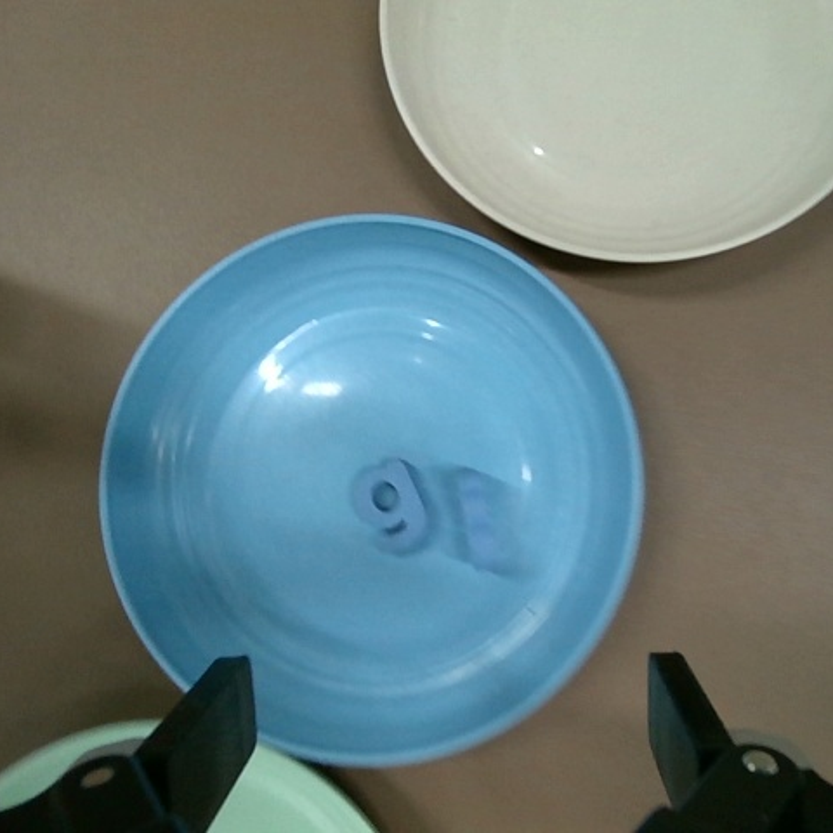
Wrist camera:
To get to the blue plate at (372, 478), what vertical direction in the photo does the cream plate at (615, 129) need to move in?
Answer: Down
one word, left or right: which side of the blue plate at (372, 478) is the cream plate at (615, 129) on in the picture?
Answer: Right
